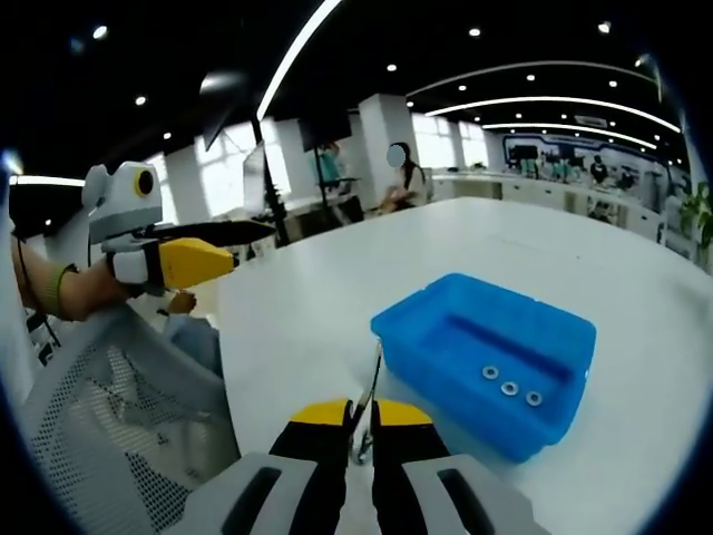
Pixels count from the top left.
What's the range from the camera to point (x=328, y=289)? Round it.
Maybe 0.4 m.

How far does point (x=469, y=116) lie from the point of view of this shot? Round it.
About 4.3 m from the camera.

Find the distance between point (x=445, y=169) and the camera. Round it.
Its depth is about 4.9 m.

How much distance separates the camera from point (x=294, y=183)? Round it.
Approximately 3.9 m.

Is point (x=514, y=417) nearer the camera than point (x=183, y=214) is? Write 1 for yes and 0 for no.
1

how far away is point (x=198, y=178) from the camera in this shot
Round it.
The camera is 3.0 m from point (x=198, y=178).

